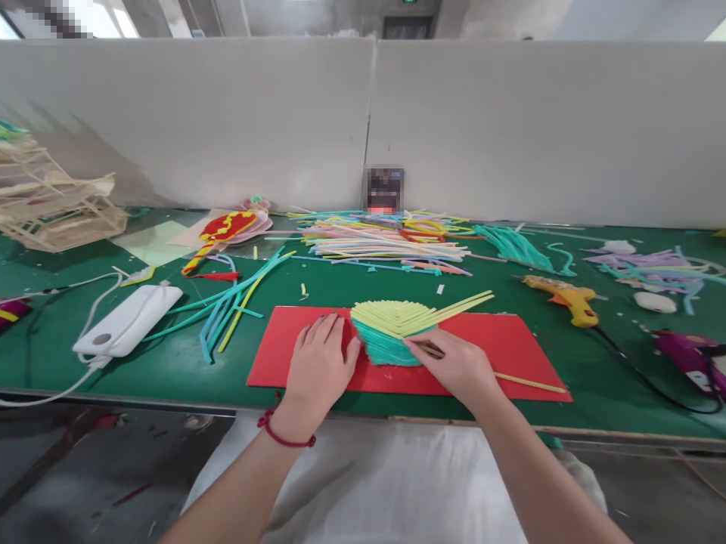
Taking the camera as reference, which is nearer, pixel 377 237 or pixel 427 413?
pixel 427 413

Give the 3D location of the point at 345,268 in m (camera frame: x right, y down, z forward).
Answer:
(-0.037, -0.010, 0.470)

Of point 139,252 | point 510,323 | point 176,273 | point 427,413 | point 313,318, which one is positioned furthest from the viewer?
point 139,252

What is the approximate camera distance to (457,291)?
1.451 ft

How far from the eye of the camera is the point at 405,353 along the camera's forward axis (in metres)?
0.32

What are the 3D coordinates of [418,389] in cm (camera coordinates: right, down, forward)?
(6.6, 19.1, 29.3)

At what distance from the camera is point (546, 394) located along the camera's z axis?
30.5 centimetres

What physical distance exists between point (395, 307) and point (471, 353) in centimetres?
13.7

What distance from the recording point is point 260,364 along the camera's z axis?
0.977ft

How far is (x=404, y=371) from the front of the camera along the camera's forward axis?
30.9cm

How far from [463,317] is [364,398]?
0.709 feet

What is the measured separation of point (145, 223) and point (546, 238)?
3.420 ft

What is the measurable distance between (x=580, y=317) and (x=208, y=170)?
0.86 m

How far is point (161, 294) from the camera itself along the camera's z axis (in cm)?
35.4

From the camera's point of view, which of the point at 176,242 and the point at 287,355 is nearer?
the point at 287,355

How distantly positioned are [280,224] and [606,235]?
83.5 cm

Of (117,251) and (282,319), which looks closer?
(282,319)

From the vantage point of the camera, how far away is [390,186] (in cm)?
58.6

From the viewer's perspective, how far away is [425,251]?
49.1 cm

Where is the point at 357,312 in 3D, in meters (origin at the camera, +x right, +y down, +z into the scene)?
(-0.010, 0.086, 0.370)

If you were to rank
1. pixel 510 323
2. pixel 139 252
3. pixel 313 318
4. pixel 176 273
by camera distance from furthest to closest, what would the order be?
pixel 139 252, pixel 176 273, pixel 510 323, pixel 313 318

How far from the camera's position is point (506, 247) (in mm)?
556

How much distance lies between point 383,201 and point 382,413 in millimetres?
857
